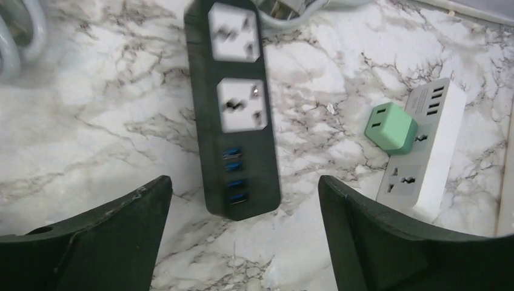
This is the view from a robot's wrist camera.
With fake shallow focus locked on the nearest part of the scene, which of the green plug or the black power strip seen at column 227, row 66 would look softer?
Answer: The green plug
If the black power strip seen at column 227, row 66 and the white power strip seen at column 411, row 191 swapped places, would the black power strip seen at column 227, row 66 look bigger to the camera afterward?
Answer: No
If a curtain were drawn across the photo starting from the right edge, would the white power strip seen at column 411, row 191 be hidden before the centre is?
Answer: Yes
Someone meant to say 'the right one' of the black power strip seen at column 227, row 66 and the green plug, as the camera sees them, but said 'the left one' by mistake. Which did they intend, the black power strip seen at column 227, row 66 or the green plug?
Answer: The green plug
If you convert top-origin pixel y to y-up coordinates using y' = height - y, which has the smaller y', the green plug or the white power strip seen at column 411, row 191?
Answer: The white power strip
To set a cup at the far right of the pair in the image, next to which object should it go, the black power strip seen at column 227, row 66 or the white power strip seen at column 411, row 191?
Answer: The white power strip
